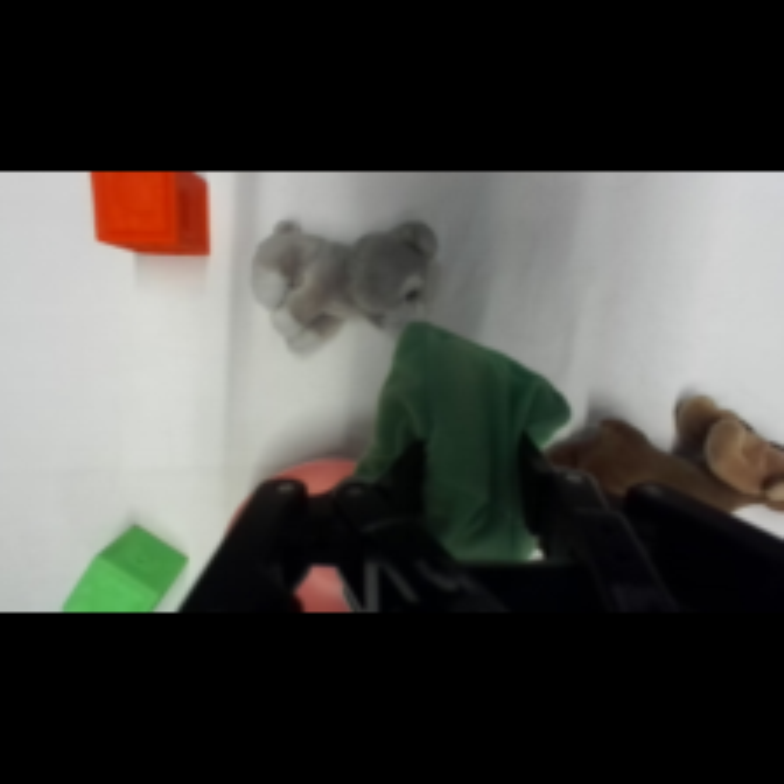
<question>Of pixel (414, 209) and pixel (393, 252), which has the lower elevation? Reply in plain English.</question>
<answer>It's pixel (414, 209).</answer>
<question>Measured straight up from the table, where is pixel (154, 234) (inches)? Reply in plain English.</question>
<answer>It's 2.7 inches up.</answer>
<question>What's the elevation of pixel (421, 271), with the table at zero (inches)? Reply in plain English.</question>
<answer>It's 2.3 inches up.</answer>
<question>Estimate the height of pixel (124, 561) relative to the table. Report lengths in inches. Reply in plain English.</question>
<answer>Its height is 1.6 inches.</answer>
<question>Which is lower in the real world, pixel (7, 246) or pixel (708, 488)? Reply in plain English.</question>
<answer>Pixel (7, 246) is lower.</answer>
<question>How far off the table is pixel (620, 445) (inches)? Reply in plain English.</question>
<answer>Its height is 1.8 inches.</answer>
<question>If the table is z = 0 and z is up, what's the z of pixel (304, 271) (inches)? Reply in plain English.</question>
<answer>It's 2.1 inches up.</answer>
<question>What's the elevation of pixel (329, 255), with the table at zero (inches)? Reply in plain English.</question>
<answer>It's 1.9 inches up.</answer>
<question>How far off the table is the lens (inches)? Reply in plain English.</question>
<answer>The camera is at 13.5 inches.</answer>
